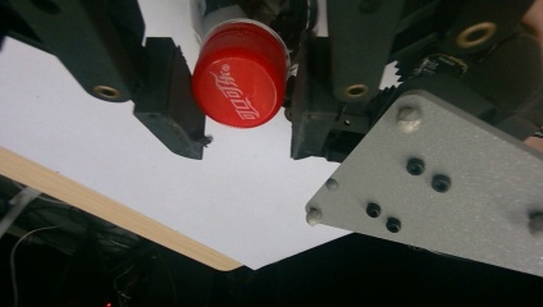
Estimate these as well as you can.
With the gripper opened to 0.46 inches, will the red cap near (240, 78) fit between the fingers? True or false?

false

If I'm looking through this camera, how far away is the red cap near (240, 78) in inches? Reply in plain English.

3.2 inches.

